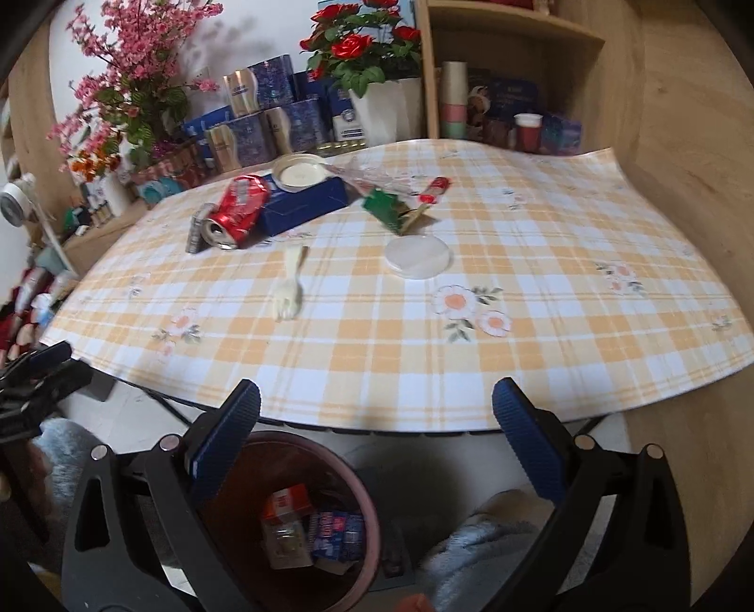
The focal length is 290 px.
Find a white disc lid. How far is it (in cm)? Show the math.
Pixel: (417, 256)
Edge pixels: (384, 257), (453, 257)
Span in the image = 453 - 384 = 69 px
Actual span ≈ 6.6 cm
Distance = focal length * actual span / span in the image = 290 * 6.6 / 69 = 27.7 cm
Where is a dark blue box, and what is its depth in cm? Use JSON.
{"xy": [307, 204], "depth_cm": 35.1}
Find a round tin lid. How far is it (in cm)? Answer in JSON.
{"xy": [301, 171], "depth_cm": 42.6}
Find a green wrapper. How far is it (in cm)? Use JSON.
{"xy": [388, 212], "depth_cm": 27.1}
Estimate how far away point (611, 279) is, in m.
0.23
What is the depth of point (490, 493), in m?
0.50
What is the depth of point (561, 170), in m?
0.46
